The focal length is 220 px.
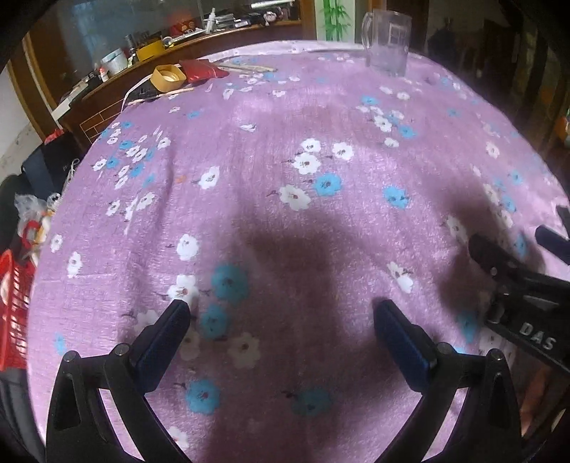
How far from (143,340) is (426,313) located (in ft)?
0.484

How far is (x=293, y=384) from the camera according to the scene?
0.316 feet

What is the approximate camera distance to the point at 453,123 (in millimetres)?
214

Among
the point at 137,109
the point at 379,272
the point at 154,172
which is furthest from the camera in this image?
the point at 137,109

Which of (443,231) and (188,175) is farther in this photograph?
(188,175)

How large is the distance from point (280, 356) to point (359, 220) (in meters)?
0.100

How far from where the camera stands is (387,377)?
9.1cm

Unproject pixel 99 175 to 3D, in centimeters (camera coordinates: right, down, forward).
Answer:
(-25.1, -8.6, 21.2)

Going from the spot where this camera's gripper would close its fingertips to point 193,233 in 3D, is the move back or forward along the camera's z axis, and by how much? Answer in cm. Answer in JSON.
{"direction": "forward", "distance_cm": 2.0}

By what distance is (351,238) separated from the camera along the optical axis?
13.6 centimetres

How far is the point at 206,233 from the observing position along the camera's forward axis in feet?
0.489

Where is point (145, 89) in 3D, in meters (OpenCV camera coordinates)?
(-0.296, -0.319, 0.319)

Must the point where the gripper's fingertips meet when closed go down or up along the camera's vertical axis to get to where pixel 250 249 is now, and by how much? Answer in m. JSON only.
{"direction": "up", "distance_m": 0.027}

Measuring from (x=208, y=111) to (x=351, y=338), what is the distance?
301 mm

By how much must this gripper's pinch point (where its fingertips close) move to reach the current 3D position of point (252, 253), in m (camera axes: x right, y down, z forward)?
(-0.019, -0.025, 0.007)

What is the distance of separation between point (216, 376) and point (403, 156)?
0.230 meters

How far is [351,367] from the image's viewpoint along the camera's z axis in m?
0.098

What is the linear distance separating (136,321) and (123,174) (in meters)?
0.183

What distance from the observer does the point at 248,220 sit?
0.493ft

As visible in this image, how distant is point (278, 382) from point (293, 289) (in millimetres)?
54

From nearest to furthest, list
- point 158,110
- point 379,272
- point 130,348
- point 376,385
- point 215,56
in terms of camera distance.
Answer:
point 130,348 < point 376,385 < point 379,272 < point 158,110 < point 215,56

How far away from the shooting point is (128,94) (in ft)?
1.155

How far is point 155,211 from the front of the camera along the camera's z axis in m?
0.165

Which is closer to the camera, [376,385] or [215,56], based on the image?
[376,385]

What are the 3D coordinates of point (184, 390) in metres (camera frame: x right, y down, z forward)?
(-0.058, 0.089, 0.095)

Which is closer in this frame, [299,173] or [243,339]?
[243,339]

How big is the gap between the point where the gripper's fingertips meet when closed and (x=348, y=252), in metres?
0.048
